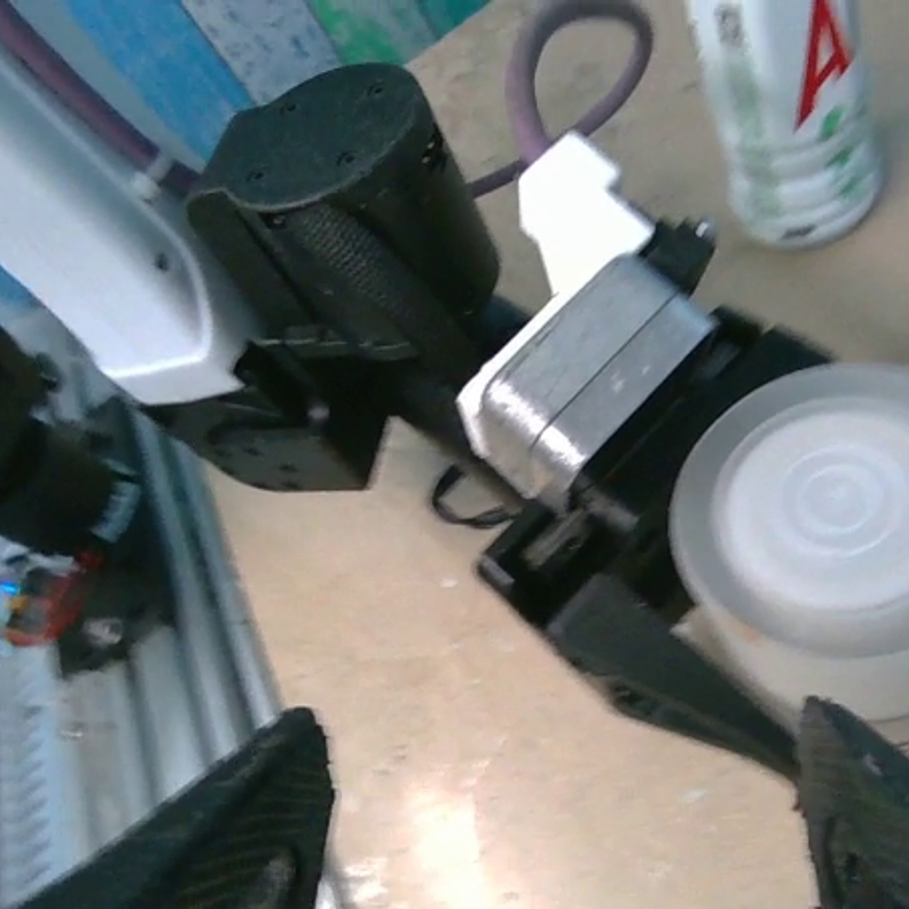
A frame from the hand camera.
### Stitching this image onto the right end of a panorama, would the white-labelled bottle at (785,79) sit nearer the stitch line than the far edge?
No.

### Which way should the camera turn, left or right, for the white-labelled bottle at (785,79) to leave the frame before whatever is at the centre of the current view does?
Left.

